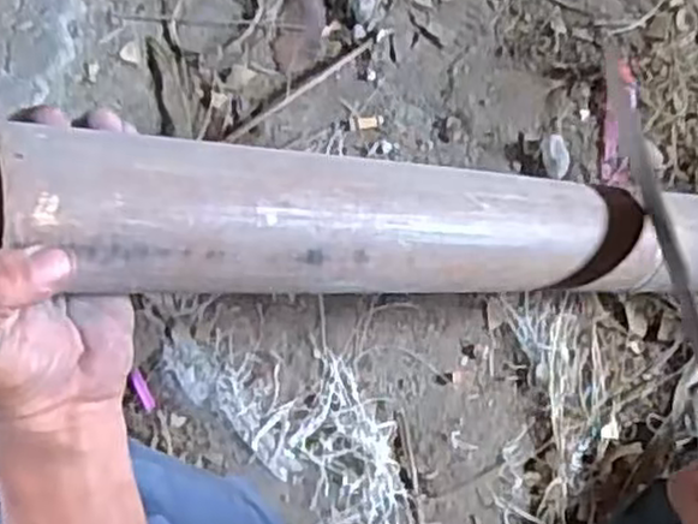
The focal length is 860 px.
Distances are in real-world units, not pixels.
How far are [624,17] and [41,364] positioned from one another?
633mm

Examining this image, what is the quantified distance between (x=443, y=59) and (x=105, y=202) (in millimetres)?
506

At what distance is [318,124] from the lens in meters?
0.79

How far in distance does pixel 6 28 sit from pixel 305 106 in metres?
0.26

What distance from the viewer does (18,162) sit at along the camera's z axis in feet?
1.21

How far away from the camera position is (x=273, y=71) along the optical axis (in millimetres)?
815

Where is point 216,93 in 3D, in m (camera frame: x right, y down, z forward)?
(-0.118, -0.151, 0.806)

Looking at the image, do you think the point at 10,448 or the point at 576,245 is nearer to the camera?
the point at 10,448

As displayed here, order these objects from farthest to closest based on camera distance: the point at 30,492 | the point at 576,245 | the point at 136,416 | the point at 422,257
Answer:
the point at 136,416 > the point at 576,245 > the point at 422,257 > the point at 30,492

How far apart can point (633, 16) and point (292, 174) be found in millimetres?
512

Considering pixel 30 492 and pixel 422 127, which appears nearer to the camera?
pixel 30 492

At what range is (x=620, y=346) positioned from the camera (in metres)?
0.71

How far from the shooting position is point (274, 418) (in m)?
0.69

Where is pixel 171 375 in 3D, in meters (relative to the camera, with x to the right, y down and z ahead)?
(-0.142, 0.092, 0.706)

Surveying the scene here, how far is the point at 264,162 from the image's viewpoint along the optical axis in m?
0.42

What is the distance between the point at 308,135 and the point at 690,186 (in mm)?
345

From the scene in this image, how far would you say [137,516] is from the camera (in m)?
0.41

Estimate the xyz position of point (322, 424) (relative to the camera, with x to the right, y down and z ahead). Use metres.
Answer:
(-0.021, 0.129, 0.680)

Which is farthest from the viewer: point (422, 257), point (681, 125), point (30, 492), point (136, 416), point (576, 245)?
point (681, 125)

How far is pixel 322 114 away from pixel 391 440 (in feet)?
1.00

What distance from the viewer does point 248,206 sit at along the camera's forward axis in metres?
0.41

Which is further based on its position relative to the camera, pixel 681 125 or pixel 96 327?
pixel 681 125

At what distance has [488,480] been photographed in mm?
671
